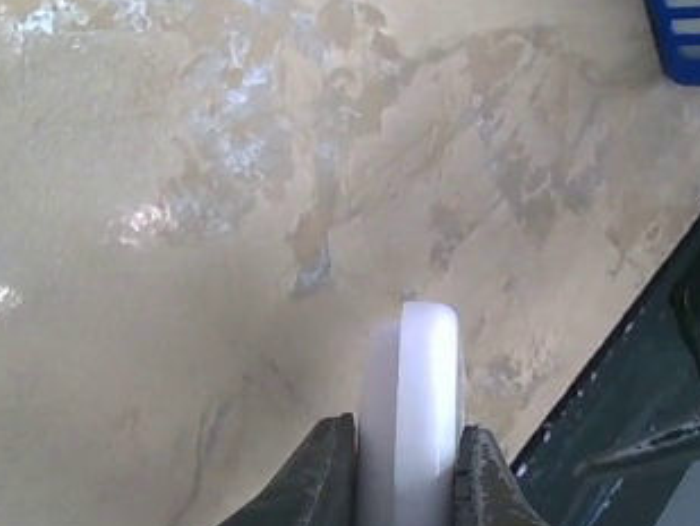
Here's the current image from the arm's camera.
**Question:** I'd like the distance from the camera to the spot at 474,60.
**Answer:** around 37.8 cm

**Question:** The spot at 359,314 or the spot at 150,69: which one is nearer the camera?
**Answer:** the spot at 150,69

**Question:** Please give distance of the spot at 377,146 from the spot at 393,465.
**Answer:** around 22.9 cm

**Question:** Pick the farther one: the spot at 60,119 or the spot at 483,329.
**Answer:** the spot at 483,329

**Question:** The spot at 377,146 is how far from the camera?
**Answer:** around 34.0 cm

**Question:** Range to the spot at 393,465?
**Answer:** around 12.4 cm

